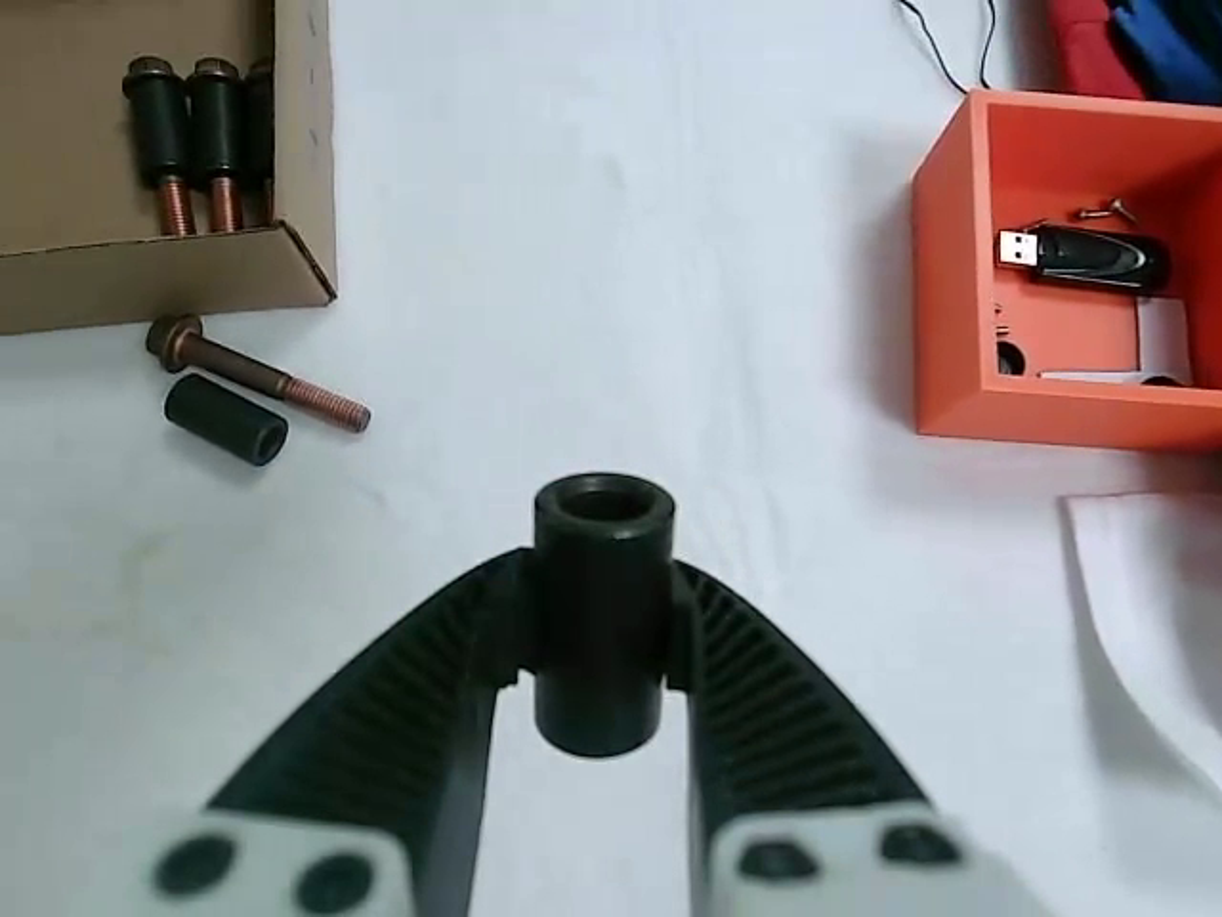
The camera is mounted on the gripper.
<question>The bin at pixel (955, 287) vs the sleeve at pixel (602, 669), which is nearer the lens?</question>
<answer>The sleeve.</answer>
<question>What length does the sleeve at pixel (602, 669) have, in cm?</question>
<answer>4.6 cm.</answer>
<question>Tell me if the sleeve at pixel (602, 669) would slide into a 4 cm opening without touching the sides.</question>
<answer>Yes.</answer>
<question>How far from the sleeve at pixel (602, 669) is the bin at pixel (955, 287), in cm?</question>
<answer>19.9 cm.</answer>
